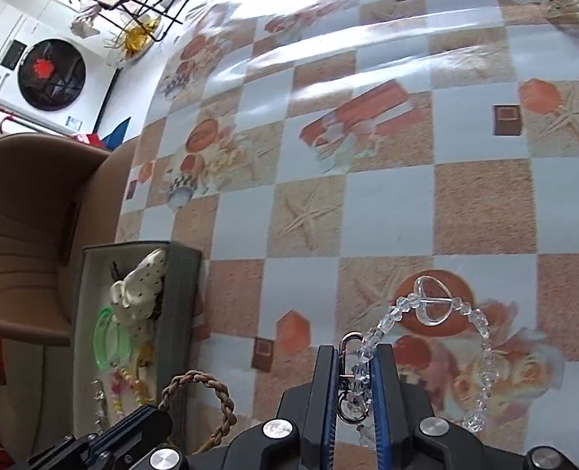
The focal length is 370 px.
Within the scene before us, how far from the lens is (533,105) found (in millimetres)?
204

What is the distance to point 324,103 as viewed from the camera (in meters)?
0.308

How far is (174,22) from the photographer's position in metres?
1.959

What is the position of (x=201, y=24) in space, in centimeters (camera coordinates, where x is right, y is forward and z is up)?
(-14.5, 48.6, 31.8)

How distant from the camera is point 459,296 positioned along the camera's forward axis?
205 mm

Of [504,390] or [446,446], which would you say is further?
[504,390]

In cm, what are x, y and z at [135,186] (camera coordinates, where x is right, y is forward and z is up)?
(-20.5, 45.8, 6.6)

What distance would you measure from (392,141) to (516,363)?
17.8 cm

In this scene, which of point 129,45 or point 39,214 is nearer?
point 39,214

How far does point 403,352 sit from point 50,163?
965 millimetres

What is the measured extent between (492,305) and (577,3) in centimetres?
25.1

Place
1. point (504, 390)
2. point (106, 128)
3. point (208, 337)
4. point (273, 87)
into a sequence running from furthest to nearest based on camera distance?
point (106, 128)
point (273, 87)
point (208, 337)
point (504, 390)

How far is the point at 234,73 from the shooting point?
39.8 centimetres

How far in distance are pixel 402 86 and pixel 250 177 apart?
0.155 meters

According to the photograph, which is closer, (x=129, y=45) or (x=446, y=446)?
(x=446, y=446)

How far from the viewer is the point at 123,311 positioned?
0.318 meters

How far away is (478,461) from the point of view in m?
0.055

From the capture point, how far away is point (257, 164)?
334 millimetres

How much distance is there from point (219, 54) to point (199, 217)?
224 millimetres

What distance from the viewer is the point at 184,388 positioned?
12.47 inches

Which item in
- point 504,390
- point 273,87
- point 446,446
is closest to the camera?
point 446,446

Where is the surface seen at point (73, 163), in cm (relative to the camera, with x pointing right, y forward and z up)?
(-57.3, 83.7, 19.5)

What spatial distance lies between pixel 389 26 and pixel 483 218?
0.673 ft
